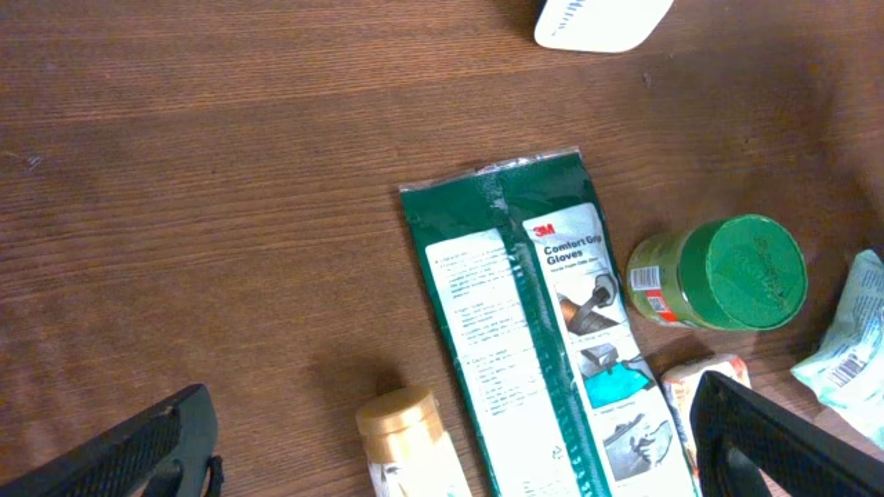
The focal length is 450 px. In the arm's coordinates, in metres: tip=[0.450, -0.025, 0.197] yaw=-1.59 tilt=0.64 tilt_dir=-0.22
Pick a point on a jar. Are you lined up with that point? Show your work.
Jar: pixel (416, 470)
Spot straight below the gripper: (394, 352)
Offset right in the picture ≈ 0.011 m
Offset up in the picture ≈ -0.062 m
Picture right, in the arm's axes = (cos(yaw), sin(yaw)) = (cos(-1.59), sin(-1.59)) = (-0.019, -1.000)
Picture up, in the arm's axes = (-sin(yaw), cos(yaw)) = (1.000, -0.019)
Move = offset right * picture right + offset up * picture up = 0.011 * (-0.019, -1.000) + (-0.062) * (1.000, -0.019) = (-0.062, -0.010) m
Target = tip + move = (0.450, -0.025) + (-0.062, -0.010) = (0.388, -0.035) m
Length of the move = sqrt((-0.062)^2 + (-0.010)^2) = 0.063 m
Lined up (within 0.02 m)? 0.063 >= 0.02, so no
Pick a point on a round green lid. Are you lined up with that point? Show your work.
Round green lid: pixel (741, 264)
Spot straight below the gripper: (394, 352)
Offset right in the picture ≈ 0.190 m
Offset up in the picture ≈ 0.053 m
Picture right, in the arm's axes = (cos(yaw), sin(yaw)) = (cos(-1.59), sin(-1.59)) = (-0.019, -1.000)
Picture up, in the arm's axes = (-sin(yaw), cos(yaw)) = (1.000, -0.019)
Move = offset right * picture right + offset up * picture up = 0.190 * (-0.019, -1.000) + 0.053 * (1.000, -0.019) = (0.049, -0.191) m
Target = tip + move = (0.450, -0.025) + (0.049, -0.191) = (0.499, -0.216) m
Length of the move = sqrt(0.049^2 + (-0.191)^2) = 0.197 m
Lined up (within 0.02 m)? 0.197 >= 0.02, so no
